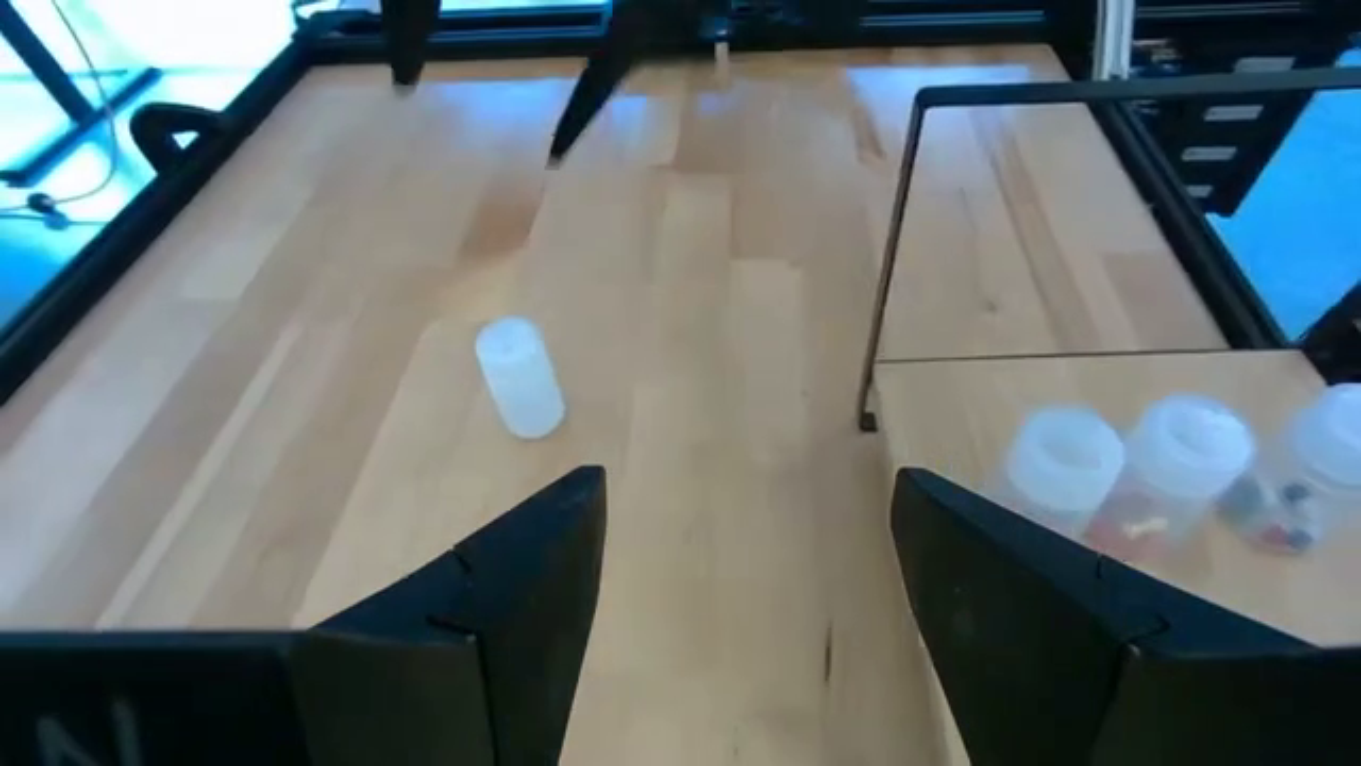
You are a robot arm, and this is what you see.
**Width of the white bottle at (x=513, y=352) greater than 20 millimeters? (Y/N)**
Y.

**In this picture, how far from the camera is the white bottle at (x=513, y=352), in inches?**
13.0 inches.

